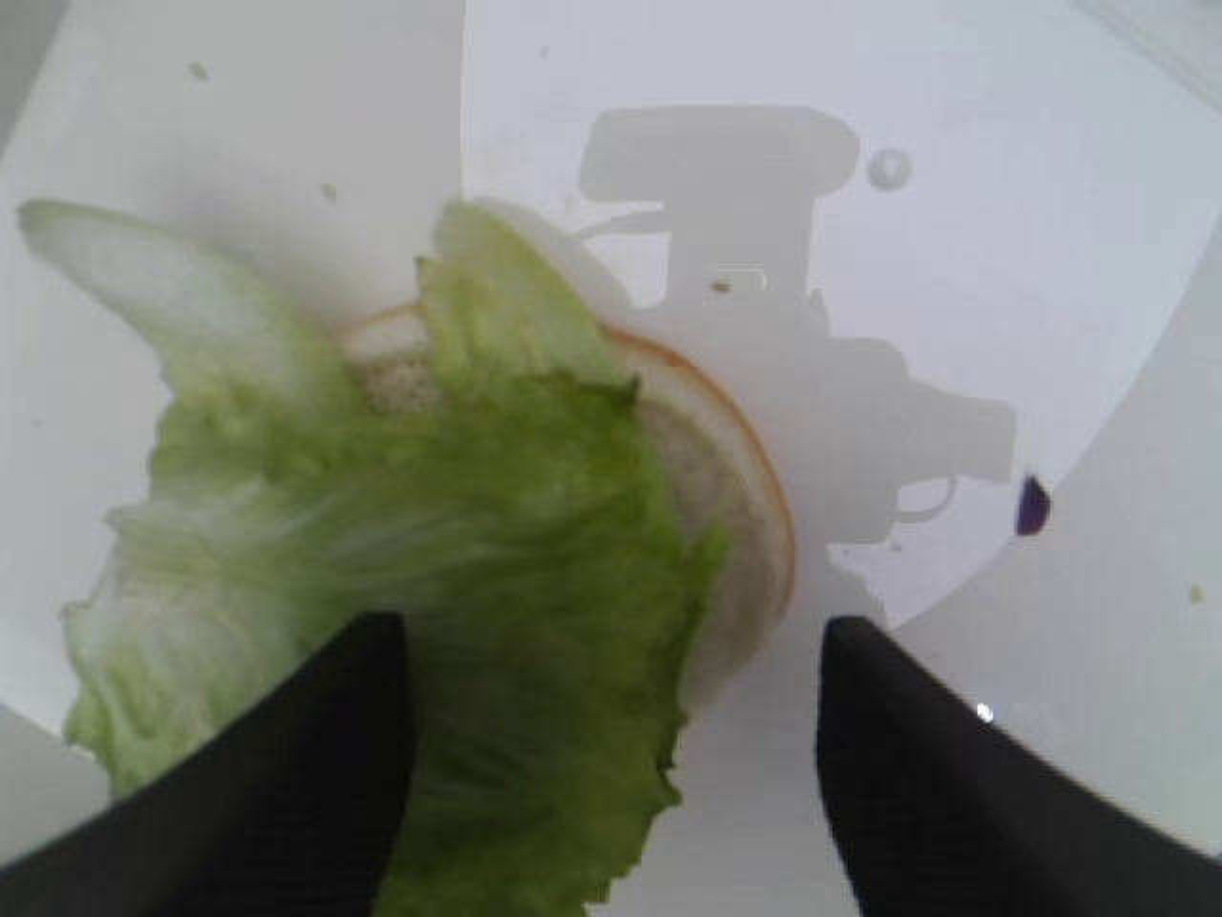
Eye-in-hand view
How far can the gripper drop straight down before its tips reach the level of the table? 4.0 cm
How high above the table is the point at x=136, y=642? 3.7 cm
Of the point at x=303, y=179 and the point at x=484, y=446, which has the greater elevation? the point at x=484, y=446
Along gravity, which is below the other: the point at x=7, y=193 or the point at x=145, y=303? the point at x=7, y=193
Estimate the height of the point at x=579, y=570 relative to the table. 3.1 cm
